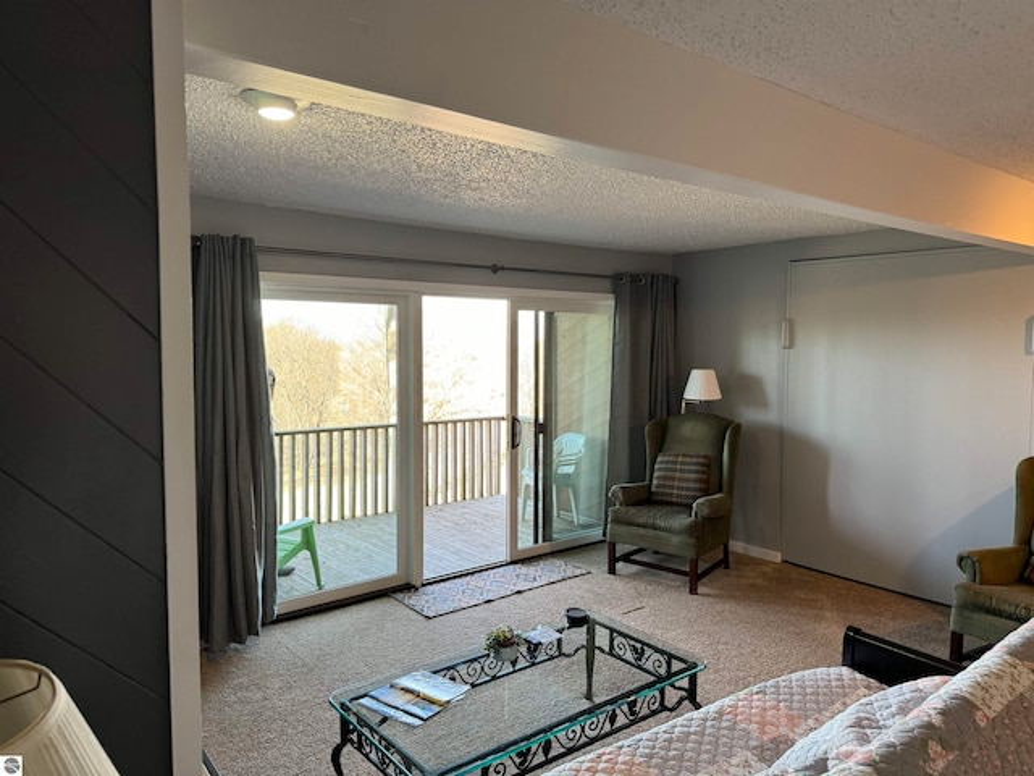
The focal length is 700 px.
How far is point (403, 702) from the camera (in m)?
2.398
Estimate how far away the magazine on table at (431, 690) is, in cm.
250.2
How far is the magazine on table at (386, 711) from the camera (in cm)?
232.8
